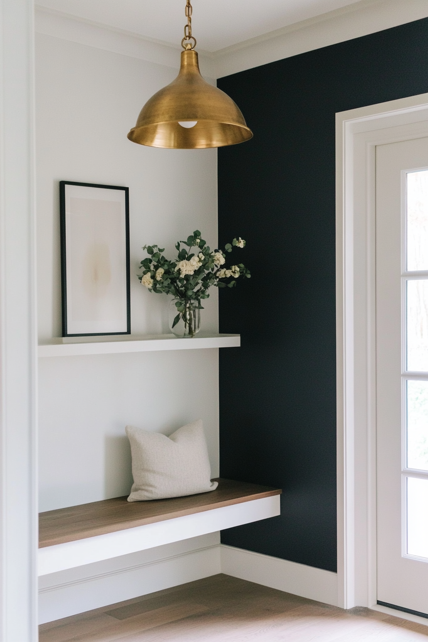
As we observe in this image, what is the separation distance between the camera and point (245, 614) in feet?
10.2

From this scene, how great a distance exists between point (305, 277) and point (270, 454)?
0.94 meters

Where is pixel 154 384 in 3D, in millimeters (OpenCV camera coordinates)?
(-309, 326, 3455)

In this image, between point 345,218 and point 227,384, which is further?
point 227,384

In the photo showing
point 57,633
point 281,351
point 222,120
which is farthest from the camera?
point 281,351

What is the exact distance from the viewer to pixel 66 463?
10.1 ft

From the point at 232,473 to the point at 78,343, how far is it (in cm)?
124

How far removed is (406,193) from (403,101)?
15.7 inches

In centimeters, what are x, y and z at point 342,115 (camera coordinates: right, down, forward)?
(60, -96, 314)

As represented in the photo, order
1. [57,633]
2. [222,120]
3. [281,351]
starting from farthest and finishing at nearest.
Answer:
[281,351], [57,633], [222,120]

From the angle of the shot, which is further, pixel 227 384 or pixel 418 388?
pixel 227 384

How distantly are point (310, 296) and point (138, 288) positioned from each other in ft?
2.82

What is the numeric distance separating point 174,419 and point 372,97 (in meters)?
1.86

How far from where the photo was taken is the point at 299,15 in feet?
10.2

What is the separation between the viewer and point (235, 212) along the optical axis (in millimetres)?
3680

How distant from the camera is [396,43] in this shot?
293 cm

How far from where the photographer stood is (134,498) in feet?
10.3

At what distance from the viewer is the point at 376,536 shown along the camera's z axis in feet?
10.3

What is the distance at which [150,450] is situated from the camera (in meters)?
3.14

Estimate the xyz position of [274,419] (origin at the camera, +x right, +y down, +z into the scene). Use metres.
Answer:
(0.32, 0.51, 3.47)

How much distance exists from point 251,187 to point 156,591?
2.16 metres

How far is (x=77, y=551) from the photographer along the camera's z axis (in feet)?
8.70

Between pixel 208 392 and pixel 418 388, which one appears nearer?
pixel 418 388
